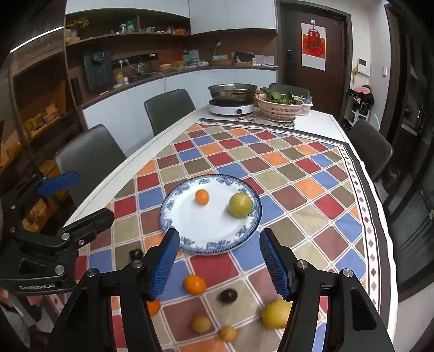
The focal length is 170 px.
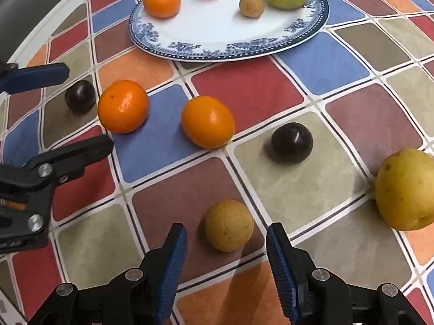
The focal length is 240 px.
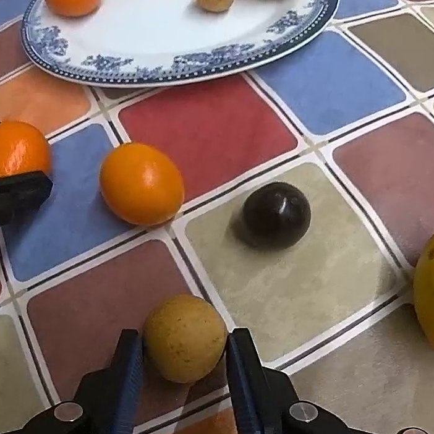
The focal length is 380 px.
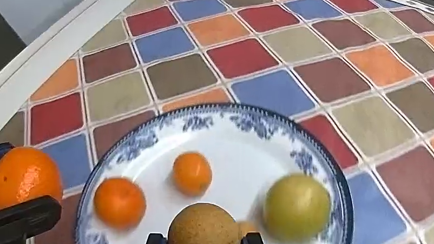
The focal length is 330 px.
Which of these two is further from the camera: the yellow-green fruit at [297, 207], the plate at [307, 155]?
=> That's the plate.
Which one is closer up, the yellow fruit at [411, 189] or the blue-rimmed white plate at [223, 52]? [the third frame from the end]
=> It's the yellow fruit.
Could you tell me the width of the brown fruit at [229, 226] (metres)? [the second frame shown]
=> Close to 0.027 m.
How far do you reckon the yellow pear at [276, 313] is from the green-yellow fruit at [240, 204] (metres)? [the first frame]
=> Roughly 0.208 m.
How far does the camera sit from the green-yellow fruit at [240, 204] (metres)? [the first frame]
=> Close to 0.319 m.
